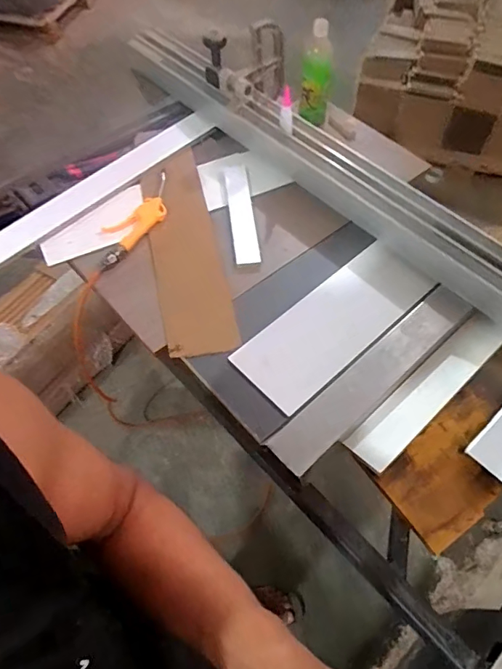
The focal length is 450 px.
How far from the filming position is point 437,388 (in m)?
0.708

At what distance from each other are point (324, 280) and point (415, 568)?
498 millimetres

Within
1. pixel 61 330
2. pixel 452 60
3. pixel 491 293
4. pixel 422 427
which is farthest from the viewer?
pixel 452 60

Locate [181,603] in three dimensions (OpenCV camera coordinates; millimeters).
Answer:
(-51, 198, 324)

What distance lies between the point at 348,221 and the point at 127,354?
3.426 ft

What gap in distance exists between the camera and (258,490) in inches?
55.92

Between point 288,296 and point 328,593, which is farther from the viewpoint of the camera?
point 328,593

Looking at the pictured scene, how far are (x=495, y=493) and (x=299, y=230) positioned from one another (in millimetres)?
588

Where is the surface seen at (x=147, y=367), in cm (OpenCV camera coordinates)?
(-37.6, 12.4, 167.9)

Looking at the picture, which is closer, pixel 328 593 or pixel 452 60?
pixel 328 593

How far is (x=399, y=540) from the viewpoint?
2.050 ft

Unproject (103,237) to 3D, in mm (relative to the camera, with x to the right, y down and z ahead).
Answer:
(-289, -190, 925)

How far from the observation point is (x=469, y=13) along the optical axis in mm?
2068

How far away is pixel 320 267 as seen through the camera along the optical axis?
86.2cm

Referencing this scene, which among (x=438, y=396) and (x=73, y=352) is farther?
(x=73, y=352)

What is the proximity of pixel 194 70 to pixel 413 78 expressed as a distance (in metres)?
1.329

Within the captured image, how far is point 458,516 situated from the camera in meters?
0.627

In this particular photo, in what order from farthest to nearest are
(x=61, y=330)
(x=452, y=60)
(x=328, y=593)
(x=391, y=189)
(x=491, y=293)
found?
(x=452, y=60) > (x=61, y=330) > (x=328, y=593) > (x=391, y=189) > (x=491, y=293)

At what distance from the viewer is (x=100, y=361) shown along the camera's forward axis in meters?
1.657

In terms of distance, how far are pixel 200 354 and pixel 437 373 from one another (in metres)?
0.396

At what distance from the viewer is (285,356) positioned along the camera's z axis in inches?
30.10

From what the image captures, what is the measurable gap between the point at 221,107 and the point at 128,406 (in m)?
1.009

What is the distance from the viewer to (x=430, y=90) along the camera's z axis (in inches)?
78.09
